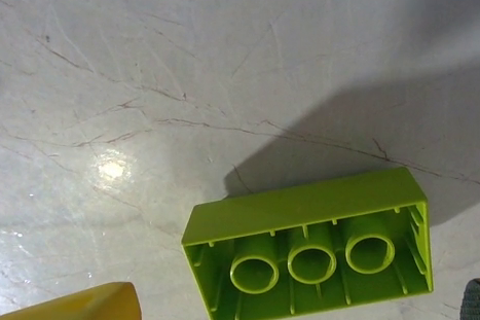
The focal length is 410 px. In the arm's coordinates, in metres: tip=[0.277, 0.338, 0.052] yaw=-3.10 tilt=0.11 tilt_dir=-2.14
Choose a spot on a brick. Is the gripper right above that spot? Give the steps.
Brick: at (310, 247)
Spot straight below the gripper: (297, 257)
Offset right in the image: about 0.003 m
Offset up in the image: about 0.004 m
Image right, in the arm's axes = (cos(yaw), sin(yaw)) = (cos(-3.10), sin(-3.10)) = (-0.999, -0.042)
Image up, in the arm's axes = (-sin(yaw), cos(yaw)) = (0.042, -0.999)
Move = offset right * image right + offset up * image up = 0.003 * (-0.999, -0.042) + 0.004 * (0.042, -0.999) = (-0.003, -0.004) m
Goal = tip + move = (0.277, 0.338) + (-0.003, -0.004) = (0.274, 0.334) m
Length of the move = sqrt((-0.003)^2 + (-0.004)^2) = 0.005 m
Lined up (within 0.02 m)? 0.005 < 0.02, so yes
